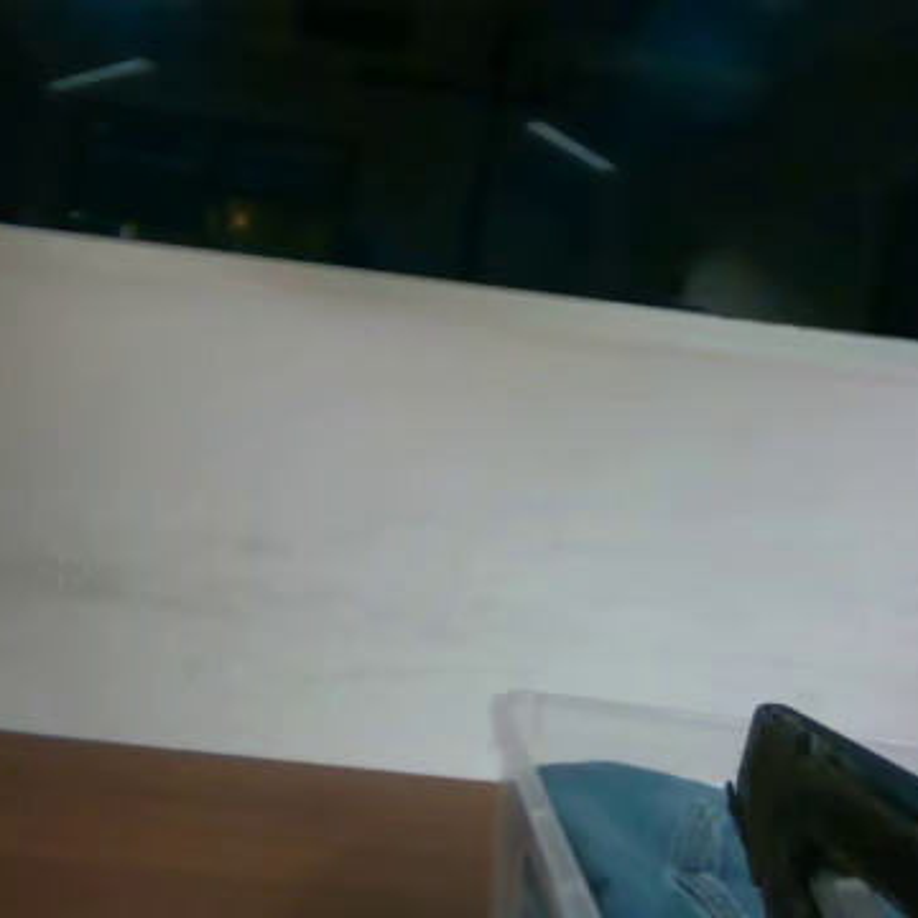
> Tell me if the jeans @ (638,830) is further right than the fingers.
(1) No (2) Yes
2
> How far to go forward till I'm level with the jeans @ (638,830)?
(1) 64.7 centimeters (2) 115.3 centimeters (3) 20.4 centimeters (4) 36.4 centimeters
3
